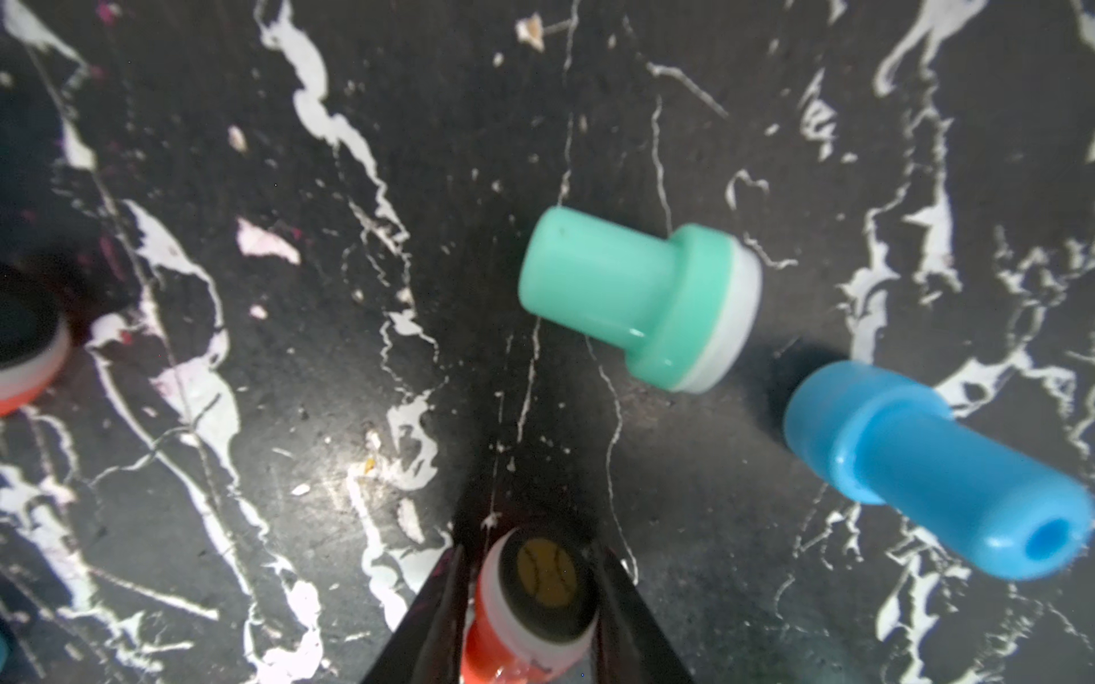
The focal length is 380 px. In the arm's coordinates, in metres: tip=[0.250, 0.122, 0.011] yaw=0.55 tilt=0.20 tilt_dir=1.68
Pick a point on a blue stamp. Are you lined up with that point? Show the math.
Blue stamp: at (936, 473)
Where the gripper would land: (534, 564)
Error right in the image ≈ 0.067 m
Error up in the image ≈ 0.038 m
Image right, in the arm's axes = (cos(yaw), sin(yaw)) = (cos(0.55), sin(0.55)) = (0.853, 0.523)
Image up, in the arm's axes = (-sin(yaw), cos(yaw)) = (-0.523, 0.853)
Move = error right × image right + error up × image up = 0.067 × (0.853, 0.523) + 0.038 × (-0.523, 0.853) = (0.037, 0.067) m
Target = tip + move = (0.250, 0.122) + (0.037, 0.067) = (0.287, 0.189) m
Distance to move = √(0.037² + 0.067²) = 0.077 m
Lined up (within 0.02 m)? 0.077 ≥ 0.02, so no
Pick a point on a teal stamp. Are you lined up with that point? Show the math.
Teal stamp: at (634, 295)
Where the gripper would land: (534, 564)
Error right in the image ≈ 0.013 m
Error up in the image ≈ 0.066 m
Image right, in the arm's axes = (cos(yaw), sin(yaw)) = (cos(0.55), sin(0.55)) = (0.853, 0.523)
Image up, in the arm's axes = (-sin(yaw), cos(yaw)) = (-0.523, 0.853)
Move = error right × image right + error up × image up = 0.013 × (0.853, 0.523) + 0.066 × (-0.523, 0.853) = (-0.023, 0.063) m
Target = tip + move = (0.250, 0.122) + (-0.023, 0.063) = (0.227, 0.185) m
Distance to move = √((-0.023)² + 0.063²) = 0.067 m
Lined up (within 0.02 m)? 0.067 ≥ 0.02, so no
